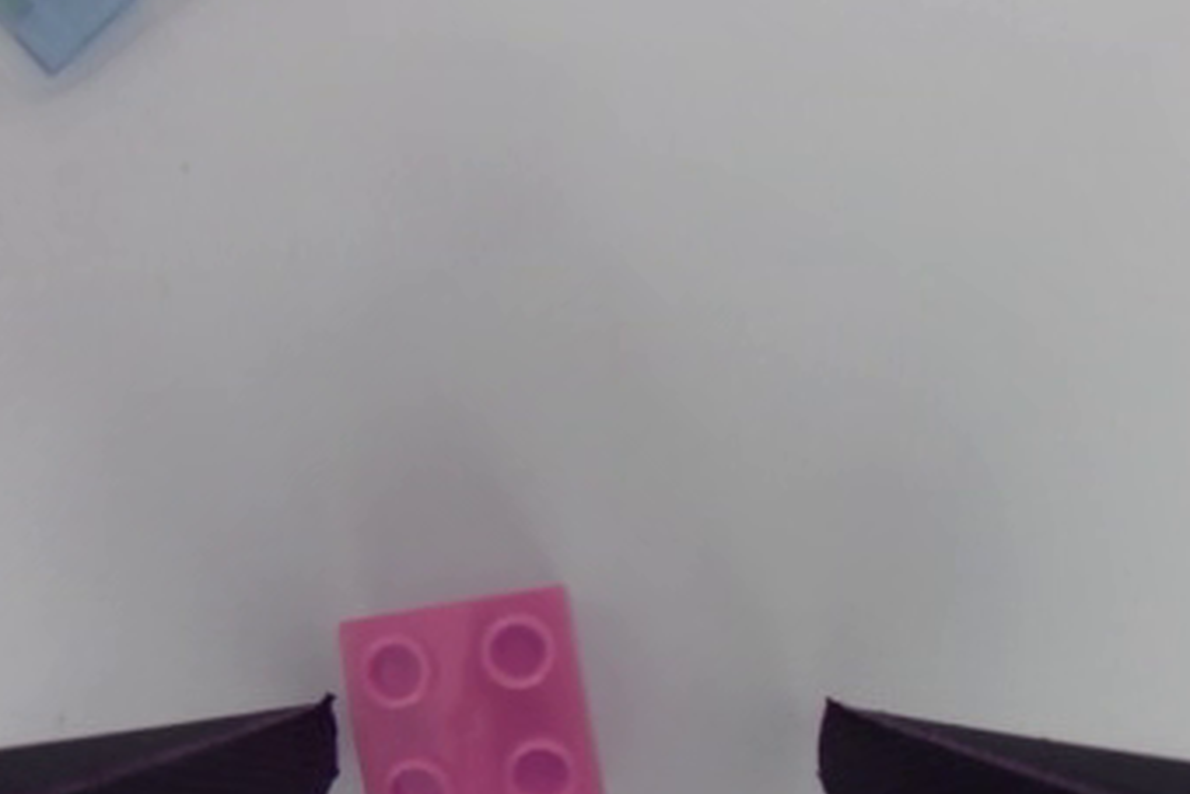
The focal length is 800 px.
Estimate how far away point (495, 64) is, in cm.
14.1
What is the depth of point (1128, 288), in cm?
14.0
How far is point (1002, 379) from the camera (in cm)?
13.4
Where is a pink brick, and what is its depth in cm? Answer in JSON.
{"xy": [484, 718], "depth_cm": 10.1}
